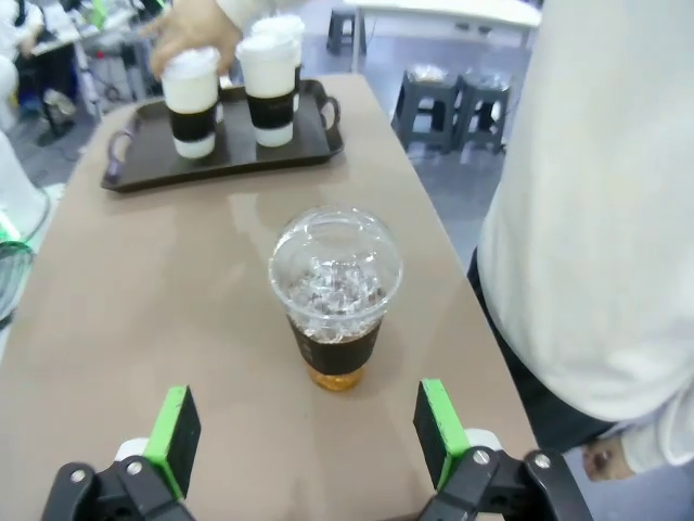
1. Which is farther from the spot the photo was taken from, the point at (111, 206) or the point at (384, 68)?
The more distant is the point at (384, 68).
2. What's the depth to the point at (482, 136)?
Close to 2278 mm.
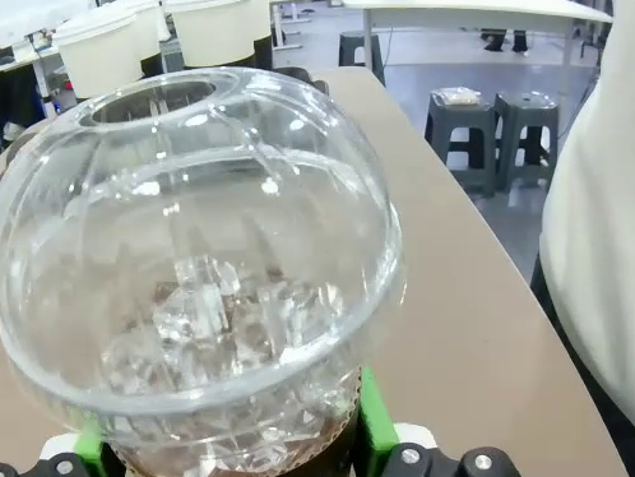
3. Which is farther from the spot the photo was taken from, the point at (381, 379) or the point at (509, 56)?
The more distant is the point at (509, 56).
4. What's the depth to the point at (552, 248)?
Close to 339 mm.
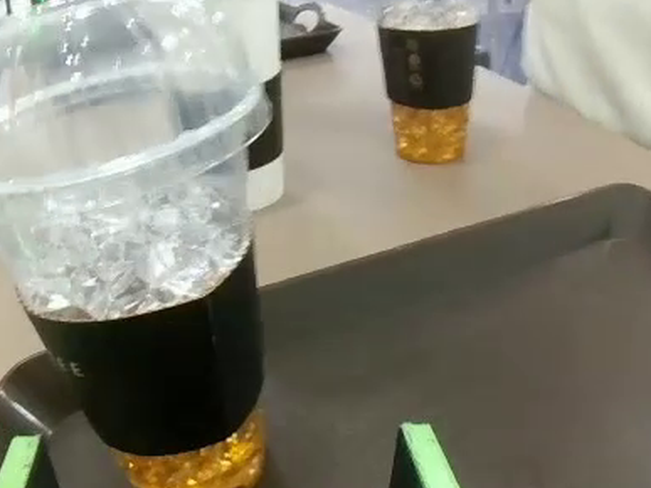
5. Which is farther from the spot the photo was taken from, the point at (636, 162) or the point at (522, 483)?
The more distant is the point at (636, 162).
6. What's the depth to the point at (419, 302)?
Close to 314 mm.
